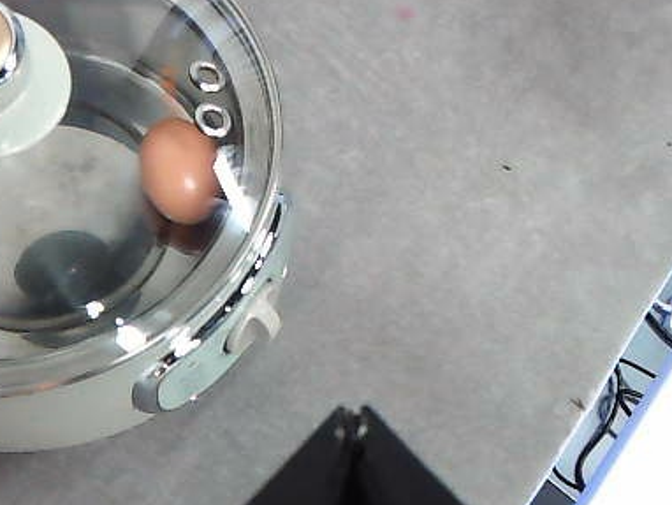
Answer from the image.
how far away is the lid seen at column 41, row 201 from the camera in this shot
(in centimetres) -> It's about 45.8 cm away.
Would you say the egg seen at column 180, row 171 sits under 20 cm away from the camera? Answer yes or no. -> no
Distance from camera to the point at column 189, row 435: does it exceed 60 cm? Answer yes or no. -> no
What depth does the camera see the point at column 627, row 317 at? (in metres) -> 0.507 m, roughly.
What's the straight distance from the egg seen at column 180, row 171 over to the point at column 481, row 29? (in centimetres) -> I get 27.1 cm.
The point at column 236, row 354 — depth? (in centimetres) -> 39.5 cm or so.
